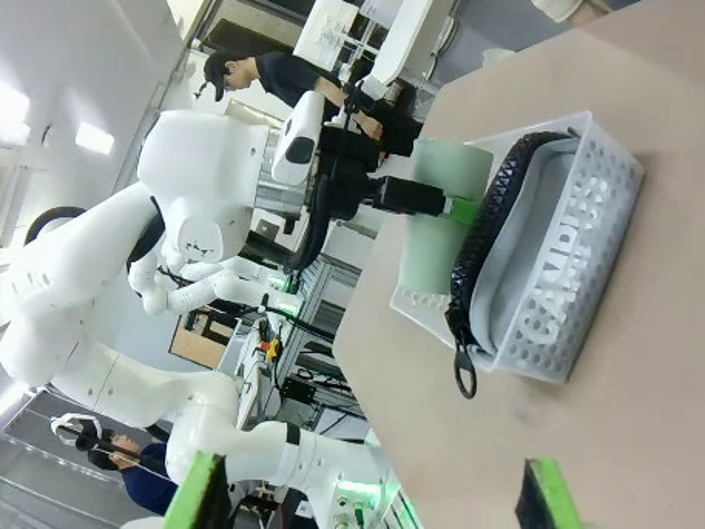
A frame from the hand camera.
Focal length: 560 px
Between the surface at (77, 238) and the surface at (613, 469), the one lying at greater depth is the surface at (77, 238).
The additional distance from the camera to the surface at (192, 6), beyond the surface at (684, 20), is 4.70 meters.
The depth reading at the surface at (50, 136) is 3.51 meters.
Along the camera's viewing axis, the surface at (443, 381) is 0.61 meters out.
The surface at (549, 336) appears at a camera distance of 0.40 meters.
